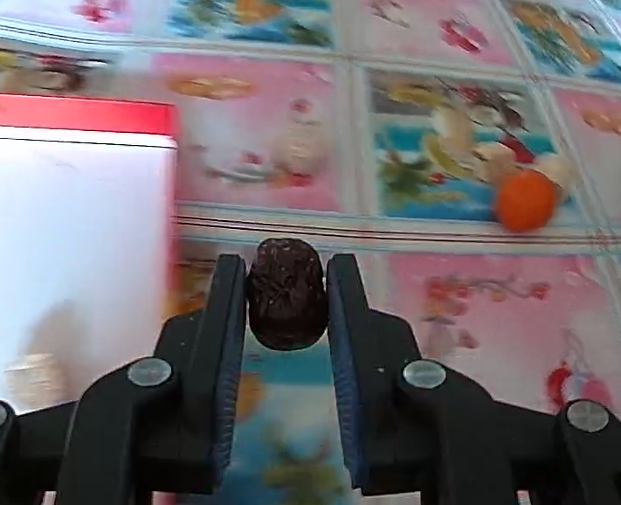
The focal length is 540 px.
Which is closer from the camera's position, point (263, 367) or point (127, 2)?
point (263, 367)

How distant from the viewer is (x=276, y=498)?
0.192m

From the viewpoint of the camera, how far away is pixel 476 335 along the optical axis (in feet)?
0.798

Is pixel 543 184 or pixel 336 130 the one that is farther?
pixel 336 130

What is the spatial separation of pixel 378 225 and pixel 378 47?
16.5 cm

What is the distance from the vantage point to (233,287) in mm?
111

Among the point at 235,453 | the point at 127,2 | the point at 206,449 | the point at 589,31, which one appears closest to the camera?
the point at 206,449

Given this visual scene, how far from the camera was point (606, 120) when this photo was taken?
1.158ft

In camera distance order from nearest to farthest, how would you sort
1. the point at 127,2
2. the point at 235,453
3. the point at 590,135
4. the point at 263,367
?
1. the point at 235,453
2. the point at 263,367
3. the point at 590,135
4. the point at 127,2

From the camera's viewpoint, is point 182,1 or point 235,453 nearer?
point 235,453

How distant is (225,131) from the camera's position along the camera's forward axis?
302 mm

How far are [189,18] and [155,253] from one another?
21.4cm

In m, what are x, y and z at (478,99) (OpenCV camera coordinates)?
(0.116, -0.101, 0.346)

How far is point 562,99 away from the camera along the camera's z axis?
0.360m

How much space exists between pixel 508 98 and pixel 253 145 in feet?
0.614

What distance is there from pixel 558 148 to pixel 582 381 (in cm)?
16.6

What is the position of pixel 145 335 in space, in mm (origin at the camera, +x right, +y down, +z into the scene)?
(-68, 37, 219)

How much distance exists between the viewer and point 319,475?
0.200 m

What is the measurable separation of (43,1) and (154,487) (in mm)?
407

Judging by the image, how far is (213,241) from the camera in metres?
0.258

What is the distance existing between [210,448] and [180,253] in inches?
7.26

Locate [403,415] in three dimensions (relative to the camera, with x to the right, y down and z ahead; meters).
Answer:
(0.014, 0.026, 0.082)

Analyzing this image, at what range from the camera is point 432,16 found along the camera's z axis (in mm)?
407
